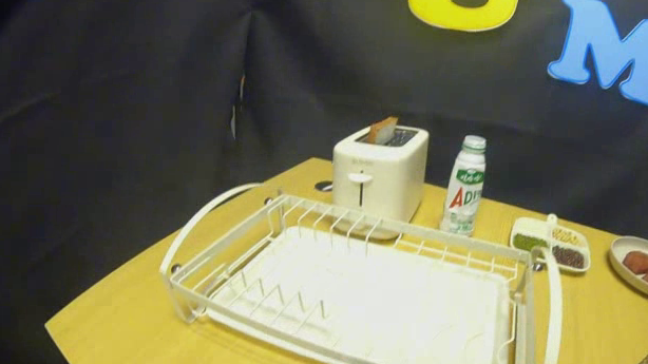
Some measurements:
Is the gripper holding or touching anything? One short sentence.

No gripper is visible in the frame, and nothing is seen being held.

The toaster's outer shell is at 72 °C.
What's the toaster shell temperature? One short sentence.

The toaster's shell is at 72 °C.

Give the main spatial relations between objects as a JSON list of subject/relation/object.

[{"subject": "bread slice", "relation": "in", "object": "toaster"}, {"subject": "toaster", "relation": "on", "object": "table"}, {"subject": "bottle", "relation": "next to", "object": "toaster"}, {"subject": "dish rack", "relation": "on", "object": "table"}]

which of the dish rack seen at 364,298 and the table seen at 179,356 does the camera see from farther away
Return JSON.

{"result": "dish rack"}

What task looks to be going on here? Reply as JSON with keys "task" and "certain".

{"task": "tabletop kitchen manipulation, possibly handling bread or loading the rack", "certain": false}

